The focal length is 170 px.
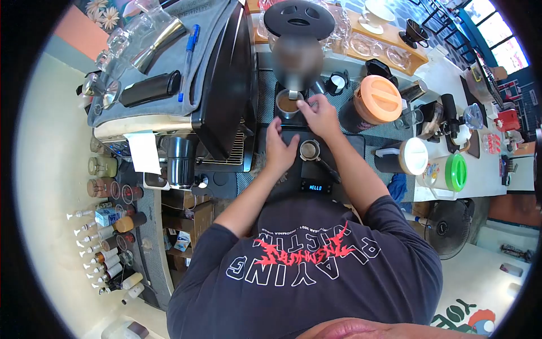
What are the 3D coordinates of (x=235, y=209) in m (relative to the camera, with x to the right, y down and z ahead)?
(-0.122, 0.108, 0.430)

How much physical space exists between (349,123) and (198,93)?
0.63 metres

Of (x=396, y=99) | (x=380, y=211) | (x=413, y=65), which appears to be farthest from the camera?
(x=413, y=65)

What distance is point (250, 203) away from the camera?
447mm

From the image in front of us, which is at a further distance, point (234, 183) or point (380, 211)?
point (234, 183)

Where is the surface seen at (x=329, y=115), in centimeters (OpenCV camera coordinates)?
(13.1, -14.4, 45.3)

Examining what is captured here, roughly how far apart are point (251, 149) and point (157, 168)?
0.36m

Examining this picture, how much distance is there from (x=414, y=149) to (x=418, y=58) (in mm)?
398

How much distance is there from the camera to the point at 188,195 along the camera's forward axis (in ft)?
3.48

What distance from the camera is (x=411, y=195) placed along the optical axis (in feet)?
2.29

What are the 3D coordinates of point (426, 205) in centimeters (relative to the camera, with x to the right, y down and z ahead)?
(168.2, 43.4, 147.9)

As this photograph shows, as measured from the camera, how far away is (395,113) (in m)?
0.43

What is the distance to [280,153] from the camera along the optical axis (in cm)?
49.9

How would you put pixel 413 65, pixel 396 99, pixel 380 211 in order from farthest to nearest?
pixel 413 65 > pixel 396 99 > pixel 380 211

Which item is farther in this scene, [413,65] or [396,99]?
[413,65]

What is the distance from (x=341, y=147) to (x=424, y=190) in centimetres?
66.9

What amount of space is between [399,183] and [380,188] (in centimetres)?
35.0

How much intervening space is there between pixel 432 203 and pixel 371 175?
1.90m

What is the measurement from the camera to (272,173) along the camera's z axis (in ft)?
1.63

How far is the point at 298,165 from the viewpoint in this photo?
66.6 cm

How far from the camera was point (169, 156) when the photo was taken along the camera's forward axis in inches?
8.44

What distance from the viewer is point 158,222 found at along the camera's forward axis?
2.262 feet

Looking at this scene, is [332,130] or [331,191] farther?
[331,191]
